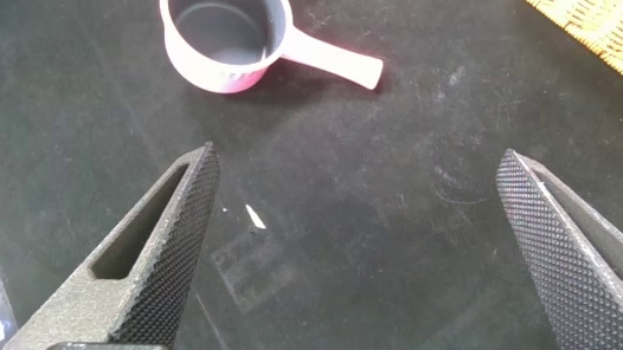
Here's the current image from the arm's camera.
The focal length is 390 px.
**Question:** Depth to point 201,261, please. (in centimeters)
**Answer:** 27.8 cm.

**Question:** What depth would a depth sensor at the camera report for point 483,267 (centimeters)?
**Answer:** 24.1 cm.

**Question:** What's the depth to point 55,289 (centimeters)?
**Answer:** 29.4 cm.

**Question:** I want to know how far point 453,129 is from the camera. (in centimeters)
**Answer:** 27.3 cm.

**Question:** How far does point 398,337 lie from the point of view of this shot (centimeters)?
**Answer:** 23.8 cm.

**Question:** distance point 201,261 and point 453,129
(in centimeters)
**Answer:** 20.4 cm.

**Question:** What's the camera's distance to point 372,98 (centimeters)?
**Answer:** 29.2 cm.

**Question:** I want to know how far point 263,25 is from the camera. (in centimeters)
**Answer:** 32.5 cm.

